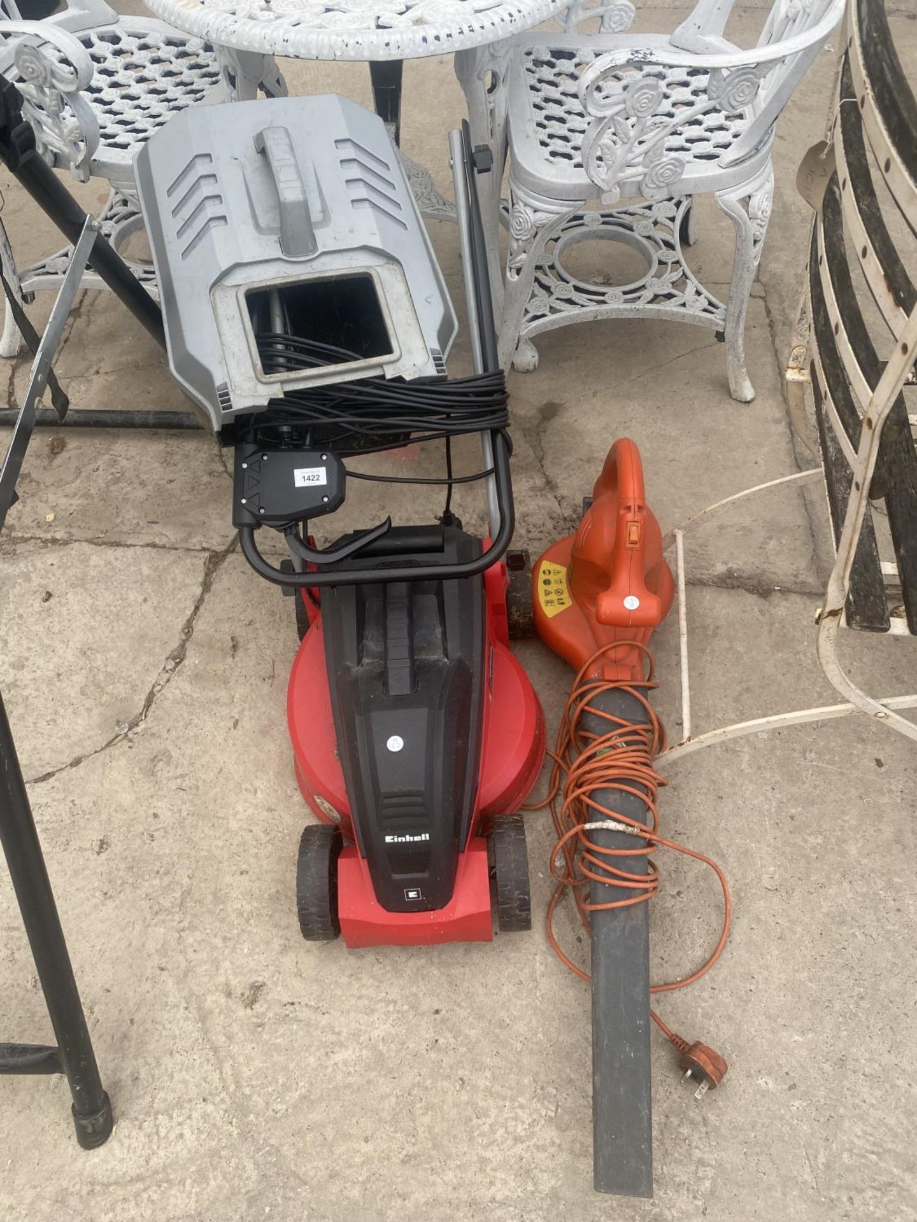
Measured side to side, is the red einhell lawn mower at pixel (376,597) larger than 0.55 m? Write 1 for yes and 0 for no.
0
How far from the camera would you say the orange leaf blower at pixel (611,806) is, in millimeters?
1730 mm.
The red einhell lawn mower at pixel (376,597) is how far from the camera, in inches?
68.8 in.
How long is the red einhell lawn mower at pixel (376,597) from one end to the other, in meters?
1.012 m.
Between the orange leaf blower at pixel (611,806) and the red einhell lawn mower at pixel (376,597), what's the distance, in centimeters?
39.0 cm.
